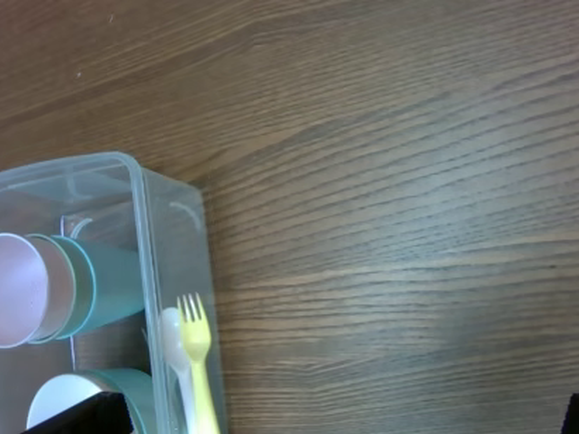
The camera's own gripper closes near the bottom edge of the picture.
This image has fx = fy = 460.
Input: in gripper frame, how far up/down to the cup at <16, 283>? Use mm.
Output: down: 71
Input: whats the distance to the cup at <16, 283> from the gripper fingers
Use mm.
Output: 292
